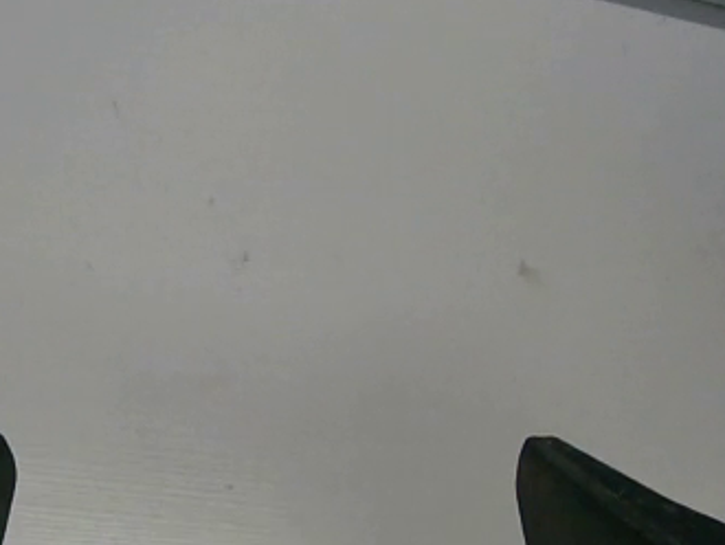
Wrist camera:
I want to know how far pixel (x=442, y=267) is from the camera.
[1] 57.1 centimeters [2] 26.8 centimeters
[1]
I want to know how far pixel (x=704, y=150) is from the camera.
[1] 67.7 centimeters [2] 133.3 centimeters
[1]
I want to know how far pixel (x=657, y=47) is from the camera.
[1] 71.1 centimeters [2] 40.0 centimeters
[1]
